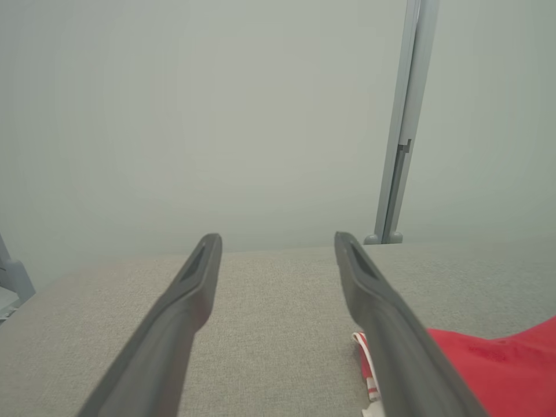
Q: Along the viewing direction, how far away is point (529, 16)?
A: 24.9 in
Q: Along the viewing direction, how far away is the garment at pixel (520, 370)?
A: 8.5 in
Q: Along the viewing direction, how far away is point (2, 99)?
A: 22.5 in
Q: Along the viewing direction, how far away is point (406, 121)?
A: 27.9 in
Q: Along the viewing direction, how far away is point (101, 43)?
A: 22.4 in
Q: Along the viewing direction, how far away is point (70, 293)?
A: 15.4 in
